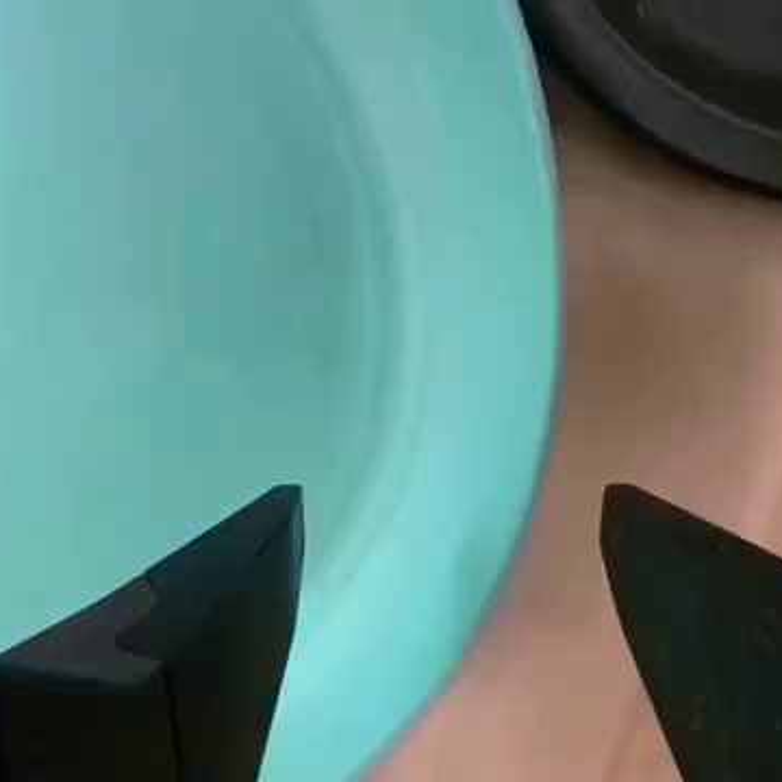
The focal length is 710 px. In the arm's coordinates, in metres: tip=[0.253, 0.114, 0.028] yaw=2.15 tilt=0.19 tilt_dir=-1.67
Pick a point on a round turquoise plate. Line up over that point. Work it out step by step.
Round turquoise plate: at (129, 242)
Going straight down, the gripper lands at: (469, 479)
Gap right in the image ≈ -0.074 m
Gap up in the image ≈ 0.042 m
Image right, in the arm's axes = (cos(yaw), sin(yaw)) = (cos(2.15), sin(2.15)) = (-0.547, 0.837)
Image up, in the arm's axes = (-sin(yaw), cos(yaw)) = (-0.837, -0.547)
Move = gap right × image right + gap up × image up = -0.074 × (-0.547, 0.837) + 0.042 × (-0.837, -0.547) = (0.005, -0.085) m
Target = tip + move = (0.253, 0.114) + (0.005, -0.085) = (0.258, 0.029) m
Length of the move = √(0.005² + (-0.085)²) = 0.085 m
Lined up before moving (within 0.02 m)? 0.085 ≥ 0.02, so no
